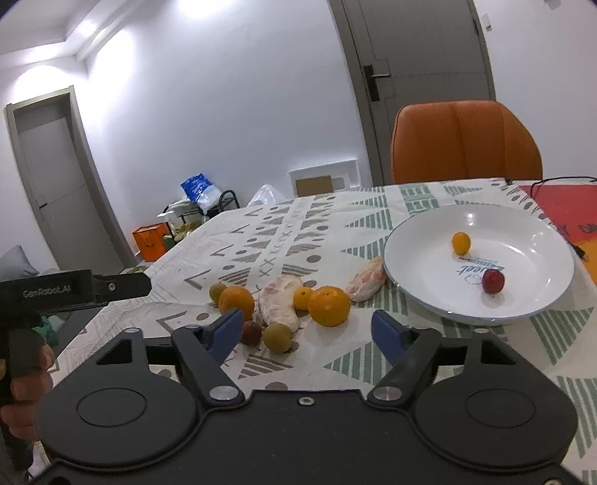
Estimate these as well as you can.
1. how far the small yellow fruit at (460, 243) from the tablecloth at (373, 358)
Round it. Tell me briefly.
About 7 inches apart.
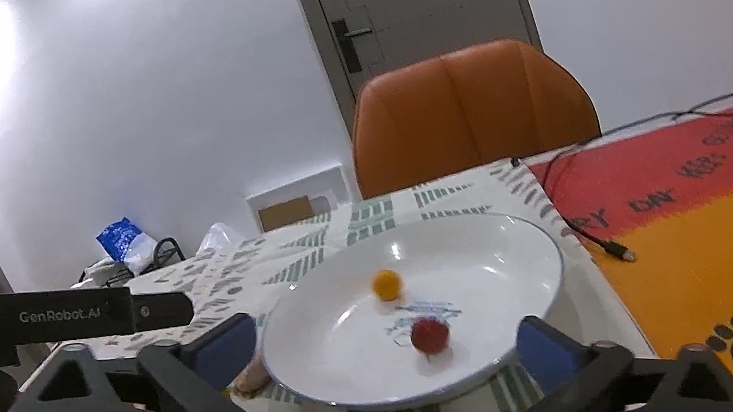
2. how far the small orange fruit at (387, 283) from the white plate at (508, 239)
Round it. Tell me briefly.
About 4 inches apart.
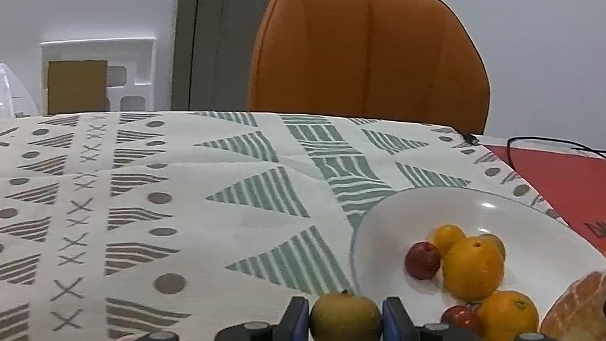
3. how far the patterned cloth at (91, 223) from the round brownish-green kiwi at (344, 322)
Round it. Tell me briefly.
About 9 inches apart.
